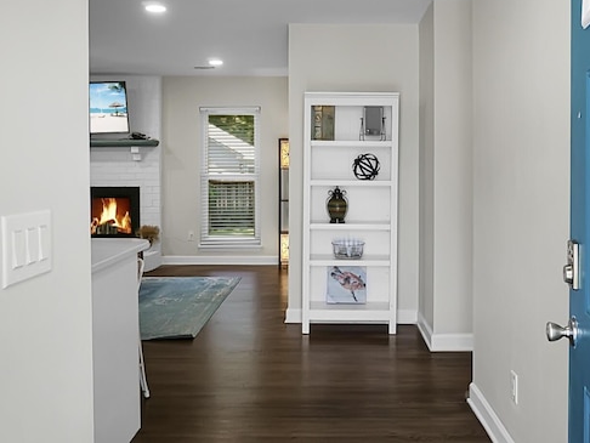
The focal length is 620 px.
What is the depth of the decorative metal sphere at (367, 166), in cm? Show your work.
Edge pixels: (351, 166), (380, 166)
Actual size ≈ 24.1 cm
Size in pixels = 380 − 351 = 29 px
Depth = focal length × actual size ÷ size in pixels = 620 × 24.1 ÷ 29 = 515.2 cm
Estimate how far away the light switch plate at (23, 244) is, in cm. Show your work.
Edge pixels: (26, 212), (27, 280)
Actual size ≈ 12.1 cm
Size in pixels = √((27 − 26)² + (280 − 212)²) = 68 px
Depth = focal length × actual size ÷ size in pixels = 620 × 12.1 ÷ 68 = 110.3 cm
